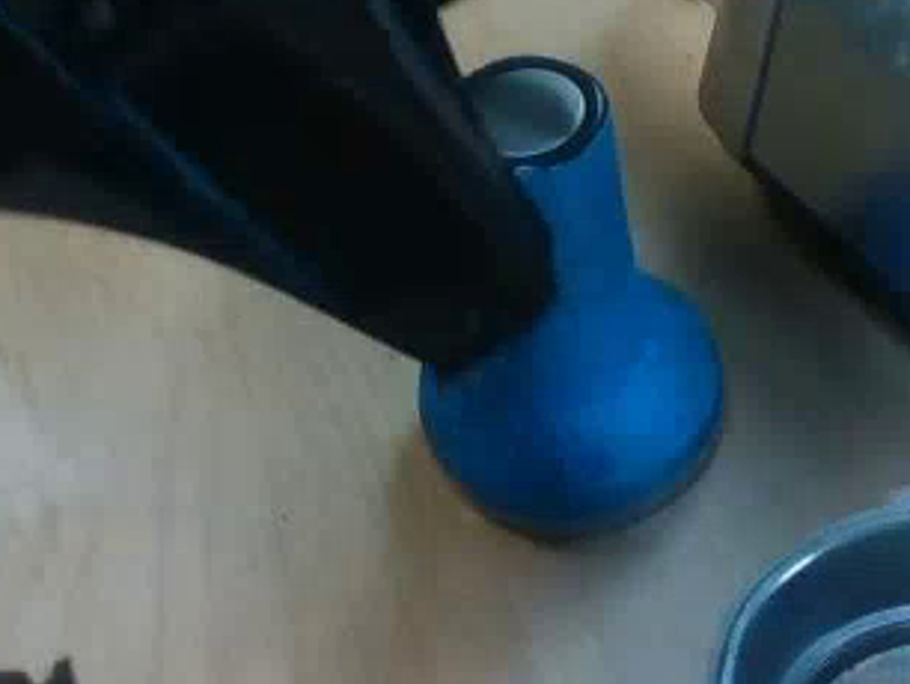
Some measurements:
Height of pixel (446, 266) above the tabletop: 3.4 in
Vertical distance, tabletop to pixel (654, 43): 0.0 in
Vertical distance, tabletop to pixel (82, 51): 5.6 in
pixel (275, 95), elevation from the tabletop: 4.7 in
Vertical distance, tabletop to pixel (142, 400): 0.0 in
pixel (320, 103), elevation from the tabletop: 4.6 in
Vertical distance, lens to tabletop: 9.5 in
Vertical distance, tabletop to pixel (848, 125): 1.5 in
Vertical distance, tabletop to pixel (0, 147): 5.4 in
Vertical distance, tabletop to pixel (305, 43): 5.0 in
